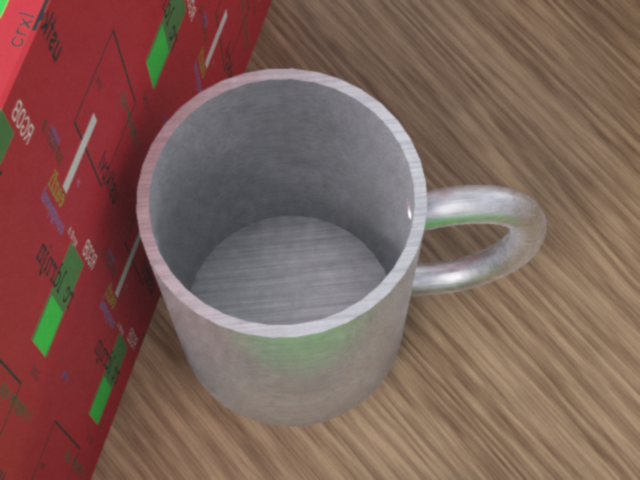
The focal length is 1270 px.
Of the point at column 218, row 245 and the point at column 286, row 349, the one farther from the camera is the point at column 218, row 245.
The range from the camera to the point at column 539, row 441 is 389 mm.
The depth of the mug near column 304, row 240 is 408 mm.
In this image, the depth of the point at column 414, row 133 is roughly 426 mm.
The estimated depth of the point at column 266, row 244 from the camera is 408 mm.
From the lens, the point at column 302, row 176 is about 381 mm away.
